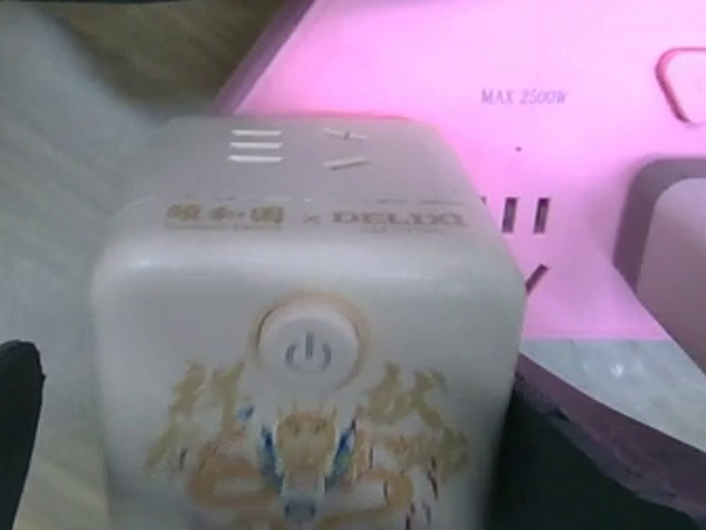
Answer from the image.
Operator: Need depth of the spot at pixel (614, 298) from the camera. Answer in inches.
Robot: 6.6 in
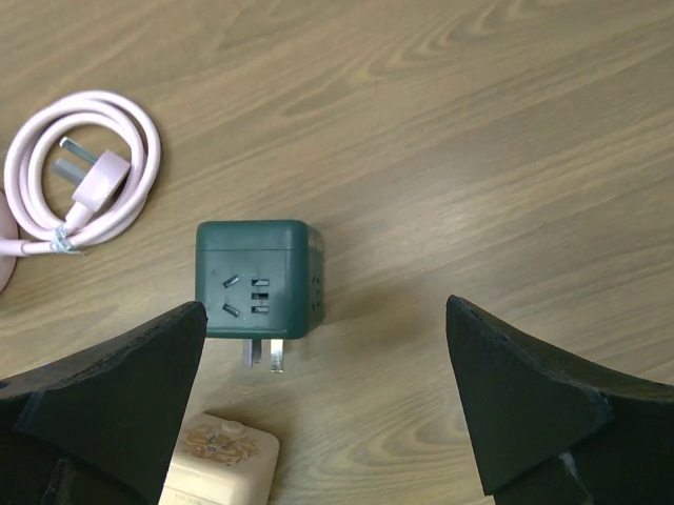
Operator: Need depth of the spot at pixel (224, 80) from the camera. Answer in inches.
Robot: 10.6 in
